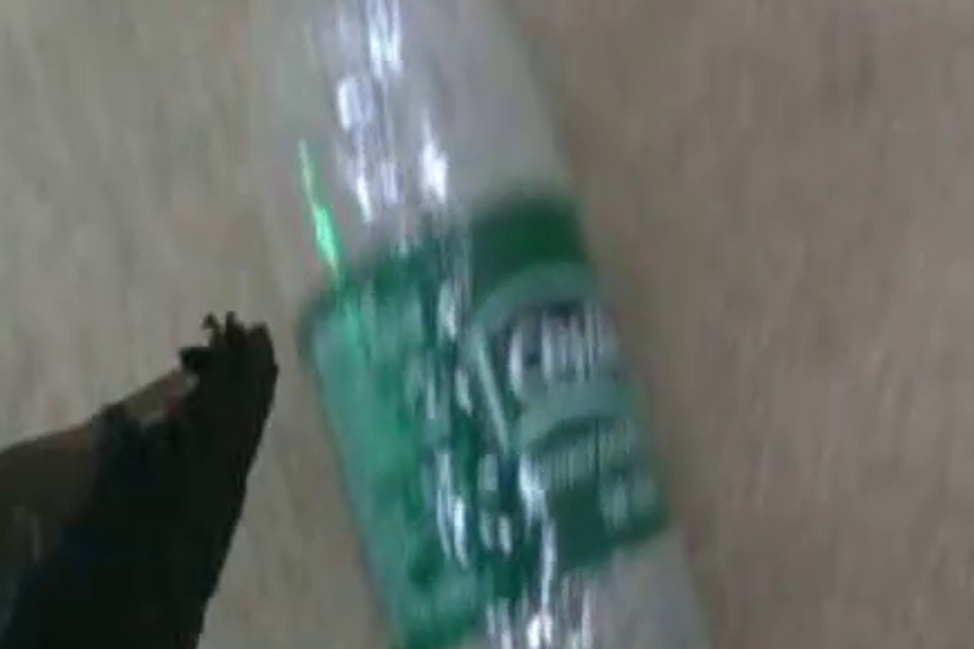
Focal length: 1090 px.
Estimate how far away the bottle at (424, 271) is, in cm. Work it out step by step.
True size: about 5.7 cm
Edges: (303, 307), (582, 226)
Size in the image = sqrt((582 - 303)^2 + (307 - 226)^2) = 291 px
Distance = focal length * true size / size in the image = 1090 * 5.7 / 291 = 21.4 cm
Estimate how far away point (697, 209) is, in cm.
24.8
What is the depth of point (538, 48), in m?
0.249
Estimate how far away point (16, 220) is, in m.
0.250
